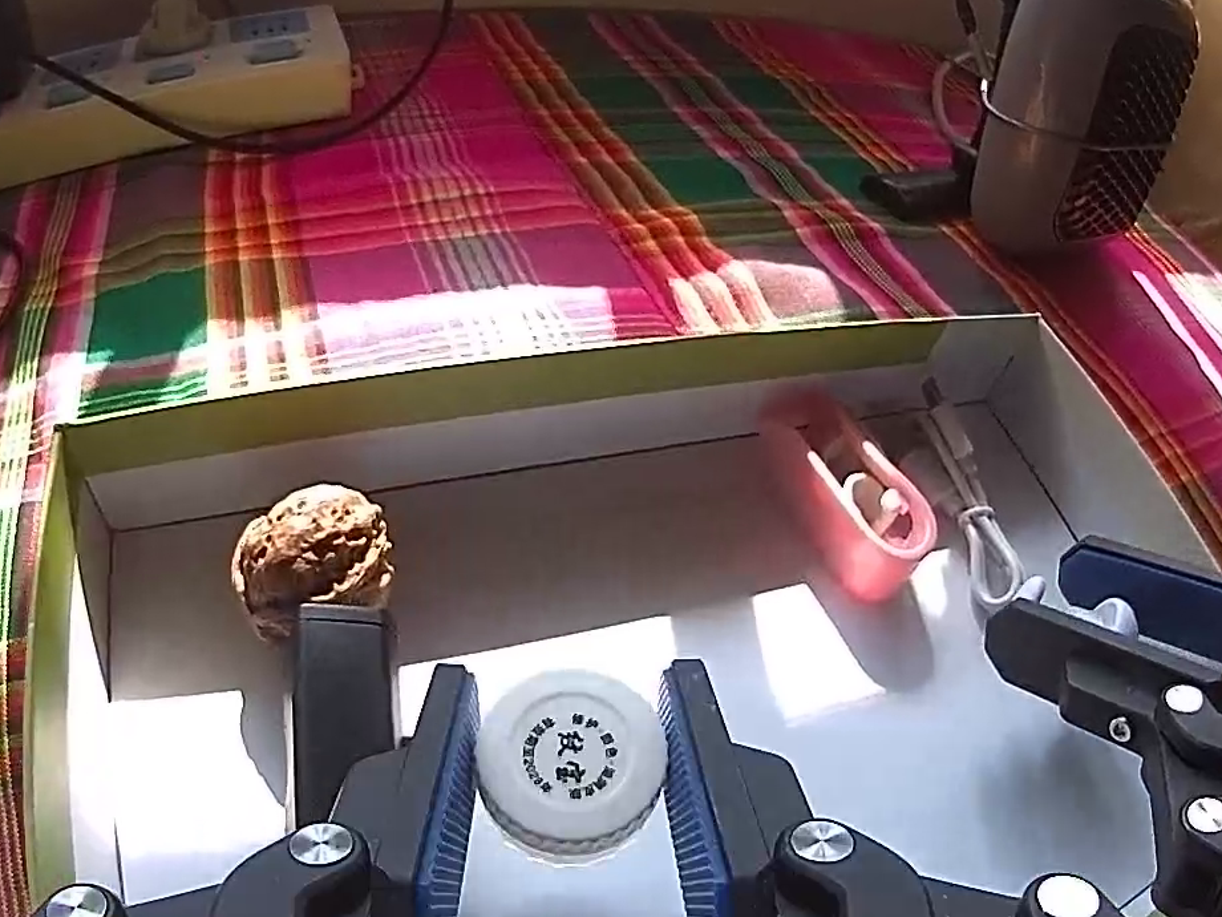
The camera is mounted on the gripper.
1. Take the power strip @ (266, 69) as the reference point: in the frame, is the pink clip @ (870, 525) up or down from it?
down
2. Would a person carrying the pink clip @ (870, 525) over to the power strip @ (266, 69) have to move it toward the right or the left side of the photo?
left
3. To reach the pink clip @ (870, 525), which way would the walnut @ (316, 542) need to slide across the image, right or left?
right
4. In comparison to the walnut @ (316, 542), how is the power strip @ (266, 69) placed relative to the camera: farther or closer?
farther
